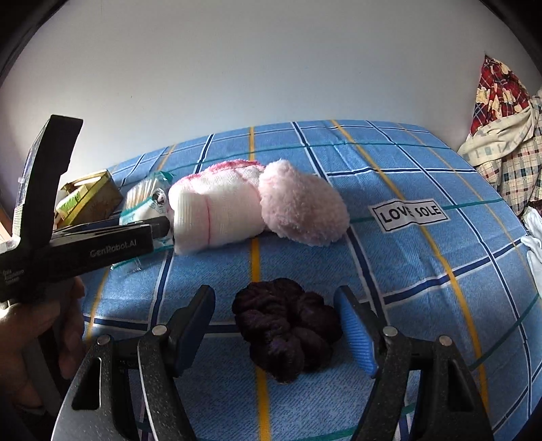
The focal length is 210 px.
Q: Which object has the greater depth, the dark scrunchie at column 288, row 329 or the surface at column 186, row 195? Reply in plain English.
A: The surface at column 186, row 195 is further away.
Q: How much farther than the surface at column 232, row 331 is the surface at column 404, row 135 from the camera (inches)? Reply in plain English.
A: Roughly 7.4 in farther from the camera.
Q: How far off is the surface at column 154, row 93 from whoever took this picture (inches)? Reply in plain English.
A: Around 10.9 in.
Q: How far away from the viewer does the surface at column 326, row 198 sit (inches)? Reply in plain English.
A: I'd say 5.6 in.
